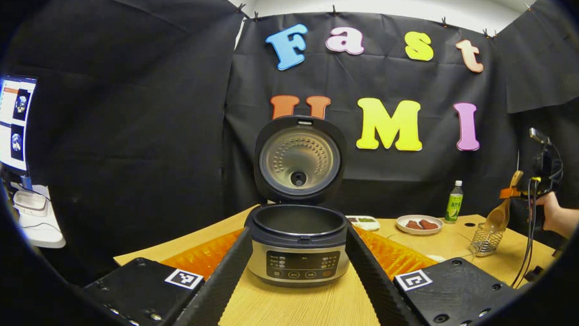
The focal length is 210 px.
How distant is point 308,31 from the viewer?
37.43 inches

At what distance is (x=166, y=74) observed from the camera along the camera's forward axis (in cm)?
70.0

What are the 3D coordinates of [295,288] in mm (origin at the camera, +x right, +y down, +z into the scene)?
(4, 273, 319)

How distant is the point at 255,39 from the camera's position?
101.5 cm

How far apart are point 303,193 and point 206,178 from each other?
26.26 inches

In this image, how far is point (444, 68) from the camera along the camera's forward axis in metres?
0.74

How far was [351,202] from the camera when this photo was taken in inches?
36.79

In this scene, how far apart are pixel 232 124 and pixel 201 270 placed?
3.407 feet

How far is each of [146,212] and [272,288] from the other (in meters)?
0.71

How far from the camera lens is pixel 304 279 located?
29.6 centimetres

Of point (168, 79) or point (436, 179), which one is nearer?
point (168, 79)

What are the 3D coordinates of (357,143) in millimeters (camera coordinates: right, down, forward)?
(325, -102, 927)

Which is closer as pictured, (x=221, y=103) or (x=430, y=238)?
(x=430, y=238)

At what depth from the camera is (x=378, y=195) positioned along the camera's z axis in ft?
2.96

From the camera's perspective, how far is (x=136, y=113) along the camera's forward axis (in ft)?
2.06

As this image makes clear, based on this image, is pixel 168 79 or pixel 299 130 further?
pixel 168 79

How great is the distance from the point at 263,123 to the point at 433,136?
87.6cm

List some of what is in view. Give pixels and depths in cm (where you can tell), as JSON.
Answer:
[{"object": "pale wooden table", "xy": [308, 318]}, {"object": "chopstick holder", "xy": [485, 238]}, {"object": "bottle", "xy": [453, 201], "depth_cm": 58.4}, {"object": "rice cooker", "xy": [297, 241], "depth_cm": 29.8}]
